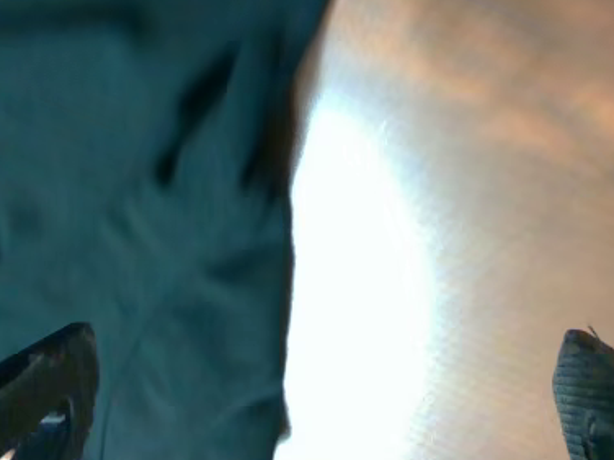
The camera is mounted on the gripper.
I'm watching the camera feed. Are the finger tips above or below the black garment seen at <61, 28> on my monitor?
Below.
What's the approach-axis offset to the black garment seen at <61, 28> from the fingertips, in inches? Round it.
Roughly 5 inches.
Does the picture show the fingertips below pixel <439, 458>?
No.
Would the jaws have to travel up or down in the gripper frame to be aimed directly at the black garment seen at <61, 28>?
Up.
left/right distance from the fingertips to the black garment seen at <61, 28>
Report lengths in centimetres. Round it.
Left by 10 centimetres.
